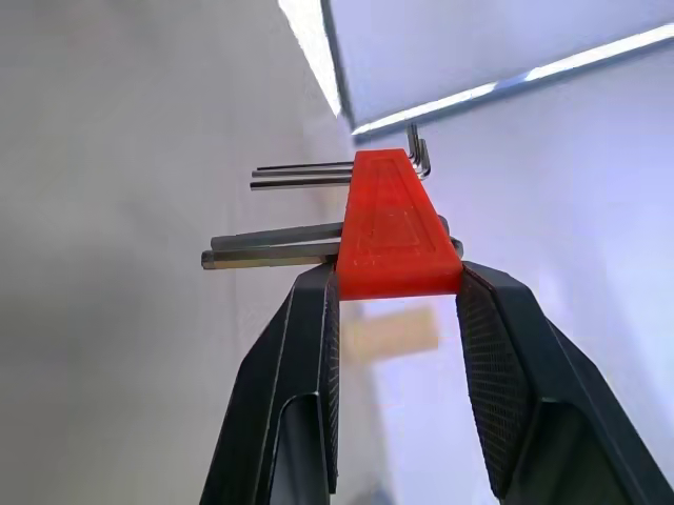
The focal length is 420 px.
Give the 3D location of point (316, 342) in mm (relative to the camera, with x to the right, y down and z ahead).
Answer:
(-2, 14, 67)

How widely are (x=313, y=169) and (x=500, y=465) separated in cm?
11.4

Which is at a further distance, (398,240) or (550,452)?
(398,240)

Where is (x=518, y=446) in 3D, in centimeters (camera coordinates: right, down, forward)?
(2.9, 3.0, 6.3)

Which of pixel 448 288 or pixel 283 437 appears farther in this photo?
pixel 448 288

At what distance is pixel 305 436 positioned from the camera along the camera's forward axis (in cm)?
6.2

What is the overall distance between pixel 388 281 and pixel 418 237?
0.01 meters

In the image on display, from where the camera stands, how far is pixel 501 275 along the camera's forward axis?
0.09 meters

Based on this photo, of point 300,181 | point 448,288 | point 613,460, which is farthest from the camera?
point 300,181

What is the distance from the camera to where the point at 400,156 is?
149 mm

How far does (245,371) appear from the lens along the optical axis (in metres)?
0.07

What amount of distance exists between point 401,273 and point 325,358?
0.03 m

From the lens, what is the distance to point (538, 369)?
0.202 ft

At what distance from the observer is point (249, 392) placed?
63mm

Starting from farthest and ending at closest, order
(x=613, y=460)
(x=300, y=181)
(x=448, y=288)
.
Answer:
(x=300, y=181) > (x=448, y=288) > (x=613, y=460)

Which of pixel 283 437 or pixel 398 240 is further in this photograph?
pixel 398 240

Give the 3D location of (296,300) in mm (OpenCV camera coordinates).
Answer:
(-6, 9, 77)

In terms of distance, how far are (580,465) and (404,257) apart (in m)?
0.05

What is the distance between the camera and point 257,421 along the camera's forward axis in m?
0.06

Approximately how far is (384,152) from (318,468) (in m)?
0.12

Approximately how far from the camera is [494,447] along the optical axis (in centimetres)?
7.1

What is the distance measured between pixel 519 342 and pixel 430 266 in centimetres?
3.0

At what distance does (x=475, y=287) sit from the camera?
8.2 centimetres
